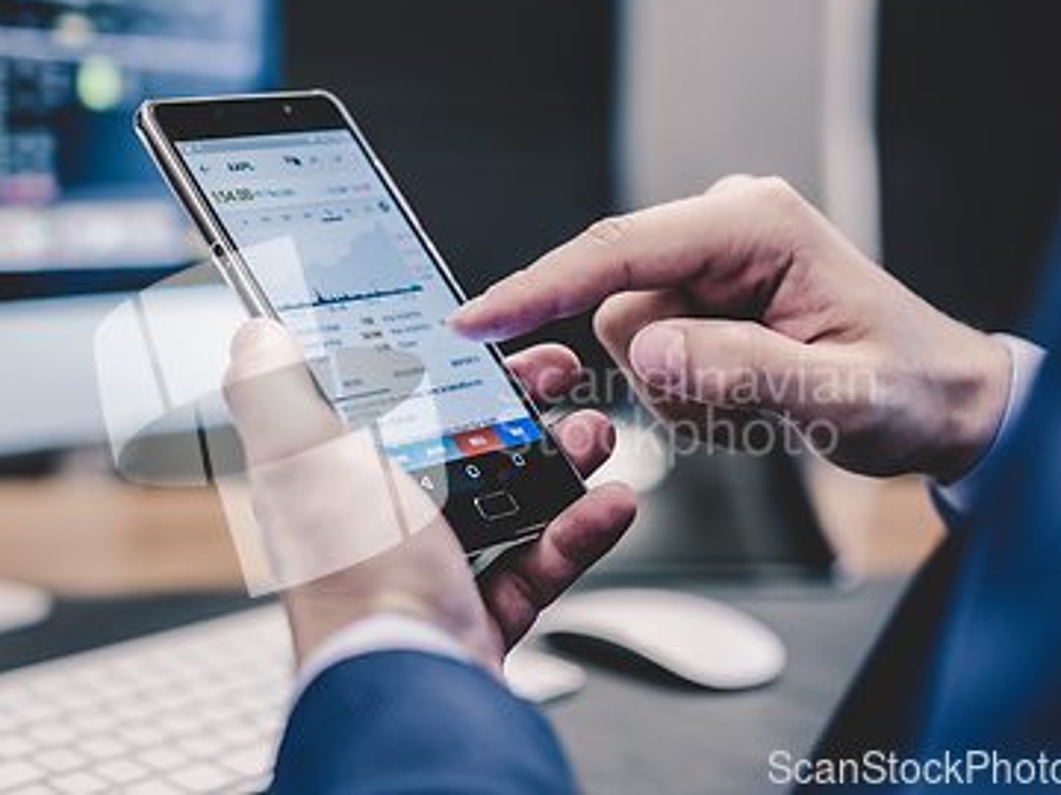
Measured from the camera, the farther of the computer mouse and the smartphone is the computer mouse.
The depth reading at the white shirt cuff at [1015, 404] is 21.9 inches.
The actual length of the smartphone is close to 6.8 inches.
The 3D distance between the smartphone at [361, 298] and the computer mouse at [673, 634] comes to 7.3 inches.
